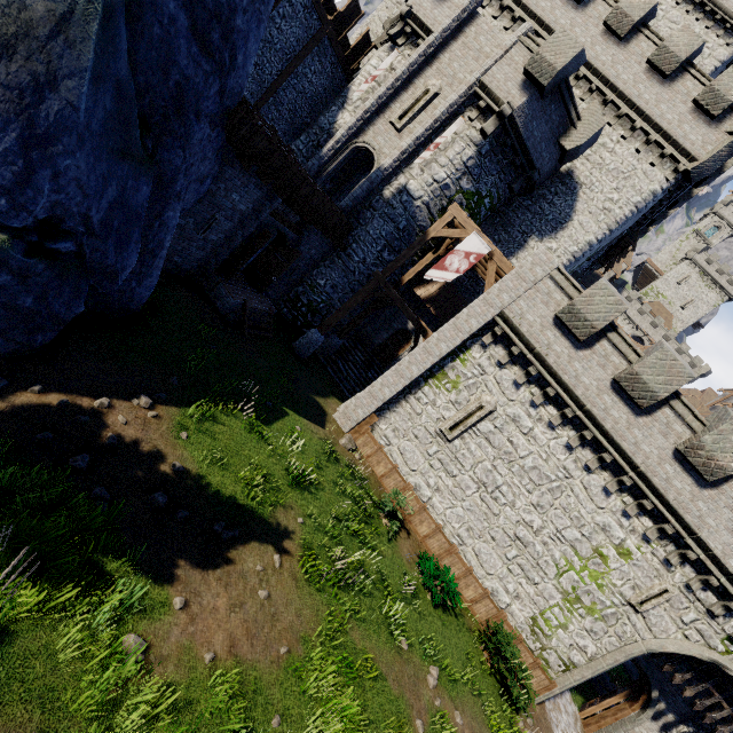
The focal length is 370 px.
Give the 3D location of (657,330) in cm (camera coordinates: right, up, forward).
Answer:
(5115, 633, 6431)

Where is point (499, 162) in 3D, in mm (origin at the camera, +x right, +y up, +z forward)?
(6422, 9840, 17641)

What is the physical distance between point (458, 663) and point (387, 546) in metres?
4.03

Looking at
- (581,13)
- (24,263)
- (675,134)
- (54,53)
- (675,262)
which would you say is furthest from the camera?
(675,262)

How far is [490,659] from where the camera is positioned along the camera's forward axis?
13320 millimetres

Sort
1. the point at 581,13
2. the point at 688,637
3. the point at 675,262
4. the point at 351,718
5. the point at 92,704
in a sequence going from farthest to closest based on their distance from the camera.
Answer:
the point at 675,262 → the point at 581,13 → the point at 688,637 → the point at 351,718 → the point at 92,704

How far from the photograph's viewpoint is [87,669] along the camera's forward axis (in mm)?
4801

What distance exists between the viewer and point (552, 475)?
46.3 ft

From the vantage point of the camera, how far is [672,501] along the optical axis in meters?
12.6

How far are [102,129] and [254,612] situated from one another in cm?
915

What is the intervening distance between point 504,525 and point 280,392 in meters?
10.3

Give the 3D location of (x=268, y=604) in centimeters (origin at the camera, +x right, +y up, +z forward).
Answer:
(-205, -497, 767)

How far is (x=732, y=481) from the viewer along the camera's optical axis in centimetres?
1212

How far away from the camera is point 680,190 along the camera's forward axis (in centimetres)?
1908

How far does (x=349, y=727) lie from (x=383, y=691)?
152 centimetres

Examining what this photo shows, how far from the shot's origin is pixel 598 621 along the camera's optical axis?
13641mm

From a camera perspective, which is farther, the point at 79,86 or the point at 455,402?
the point at 455,402

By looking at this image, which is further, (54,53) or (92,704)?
(54,53)

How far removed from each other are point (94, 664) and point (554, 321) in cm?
1492

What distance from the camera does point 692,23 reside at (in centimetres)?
2789

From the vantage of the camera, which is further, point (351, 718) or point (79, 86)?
point (351, 718)

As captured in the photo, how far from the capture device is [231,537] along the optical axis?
7961 millimetres

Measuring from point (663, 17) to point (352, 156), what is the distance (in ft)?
98.9
